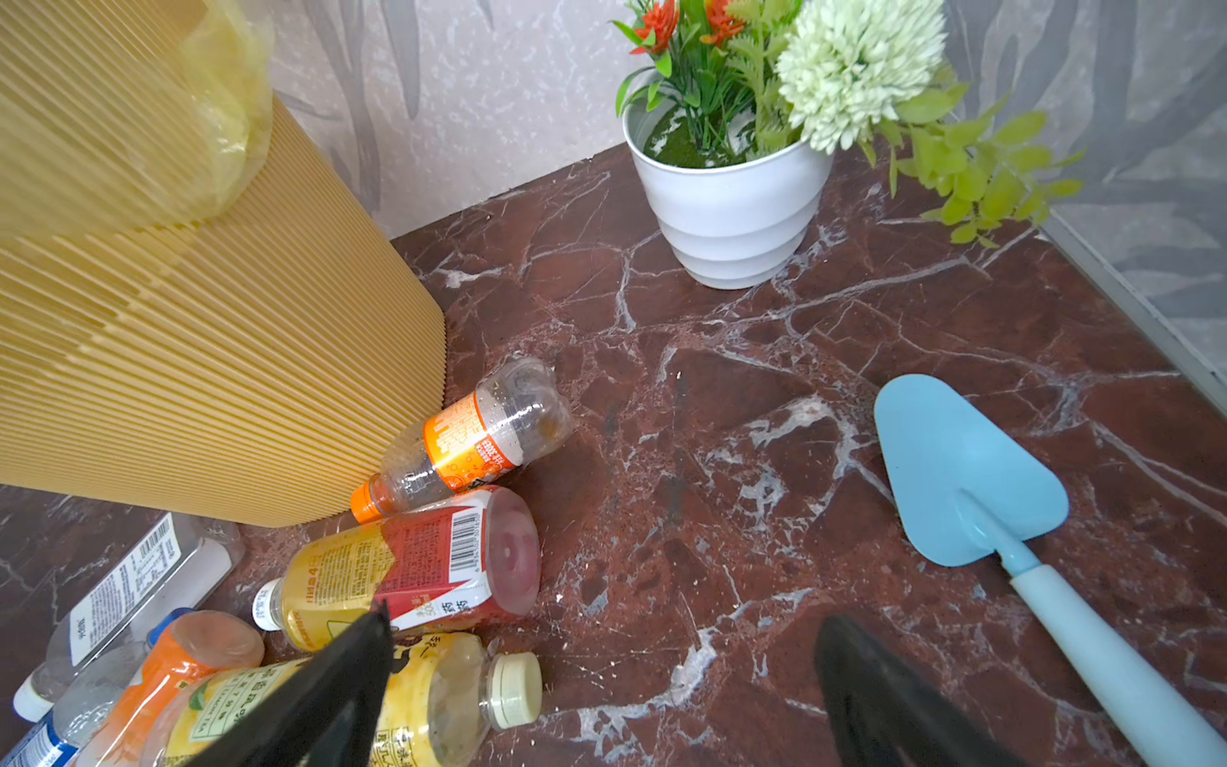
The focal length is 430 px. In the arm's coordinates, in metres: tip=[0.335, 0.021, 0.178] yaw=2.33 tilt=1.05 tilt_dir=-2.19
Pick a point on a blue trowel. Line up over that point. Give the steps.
Blue trowel: at (978, 496)
Spot straight below the gripper: (692, 654)
Gap right in the image ≈ 0.154 m
Gap up in the image ≈ 0.063 m
Image right, in the arm's axes = (cos(yaw), sin(yaw)) = (cos(2.33), sin(2.33)) = (-0.688, 0.725)
Image up, in the arm's axes = (-sin(yaw), cos(yaw)) = (-0.725, -0.688)
Move = gap right × image right + gap up × image up = 0.154 × (-0.688, 0.725) + 0.063 × (-0.725, -0.688) = (-0.152, 0.068) m
New position = tip + move = (0.335, 0.021) + (-0.152, 0.068) = (0.183, 0.089) m
Length of the move = √((-0.152)² + 0.068²) = 0.167 m
Lined up already (within 0.02 m)? 0.167 ≥ 0.02, so no
